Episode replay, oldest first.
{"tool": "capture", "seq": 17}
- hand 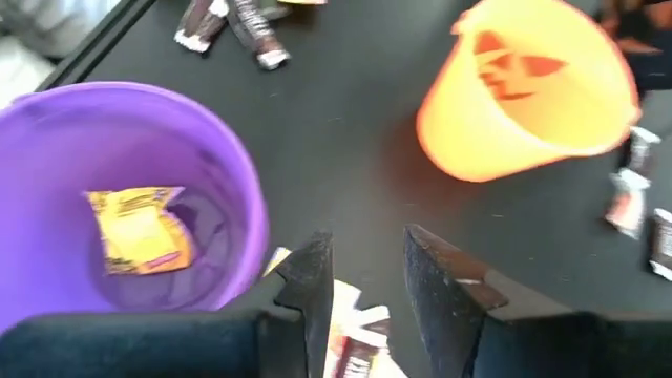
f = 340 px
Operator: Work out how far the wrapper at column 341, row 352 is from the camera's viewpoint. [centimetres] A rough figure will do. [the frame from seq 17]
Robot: ~26cm.
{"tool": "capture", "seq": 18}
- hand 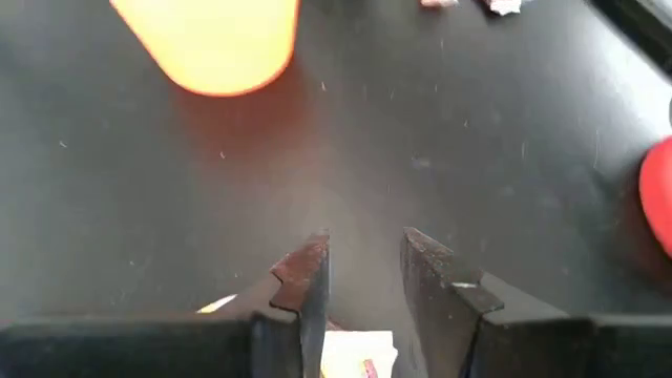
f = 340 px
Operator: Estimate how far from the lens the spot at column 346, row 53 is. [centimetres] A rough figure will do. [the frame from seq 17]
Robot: ~36cm.
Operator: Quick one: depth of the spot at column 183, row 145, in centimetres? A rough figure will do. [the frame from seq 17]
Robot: ~22cm.
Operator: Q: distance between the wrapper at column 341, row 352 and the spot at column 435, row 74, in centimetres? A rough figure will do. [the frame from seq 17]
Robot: ~30cm.
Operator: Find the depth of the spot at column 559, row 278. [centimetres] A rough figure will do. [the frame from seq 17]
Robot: ~33cm.
